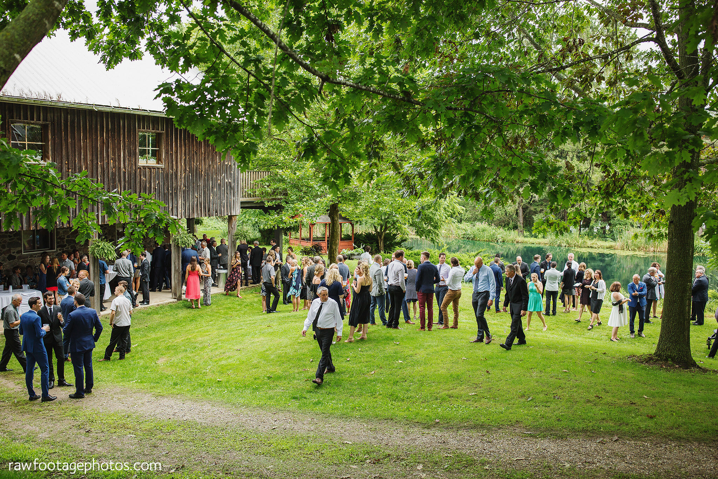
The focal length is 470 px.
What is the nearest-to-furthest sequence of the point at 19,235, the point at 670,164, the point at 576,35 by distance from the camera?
the point at 670,164 < the point at 576,35 < the point at 19,235

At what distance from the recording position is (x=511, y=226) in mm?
48656

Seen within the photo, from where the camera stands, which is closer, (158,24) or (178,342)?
(158,24)

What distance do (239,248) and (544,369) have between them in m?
12.6

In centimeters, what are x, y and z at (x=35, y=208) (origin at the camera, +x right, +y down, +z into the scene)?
(-813, -79, 1174)

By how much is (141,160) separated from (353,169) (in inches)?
440

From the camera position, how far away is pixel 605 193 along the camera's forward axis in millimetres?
9719

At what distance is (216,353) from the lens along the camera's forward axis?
10820mm

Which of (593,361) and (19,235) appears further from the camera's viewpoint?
(19,235)

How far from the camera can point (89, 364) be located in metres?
8.30

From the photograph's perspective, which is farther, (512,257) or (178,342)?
(512,257)

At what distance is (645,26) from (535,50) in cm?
237

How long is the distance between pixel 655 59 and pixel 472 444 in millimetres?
8709

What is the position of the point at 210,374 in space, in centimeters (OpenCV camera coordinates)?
(-303, 276, 951)

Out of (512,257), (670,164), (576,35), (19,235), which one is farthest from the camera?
(512,257)

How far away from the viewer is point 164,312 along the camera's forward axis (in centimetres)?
1466

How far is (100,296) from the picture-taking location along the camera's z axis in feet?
44.9

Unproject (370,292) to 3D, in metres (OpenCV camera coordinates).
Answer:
(0.24, 1.16, 10.33)

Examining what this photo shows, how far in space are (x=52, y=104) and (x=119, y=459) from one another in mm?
9155

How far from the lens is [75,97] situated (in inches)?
463

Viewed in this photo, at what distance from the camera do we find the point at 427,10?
7195mm

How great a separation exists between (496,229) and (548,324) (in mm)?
35456

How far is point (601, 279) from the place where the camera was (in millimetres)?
13523
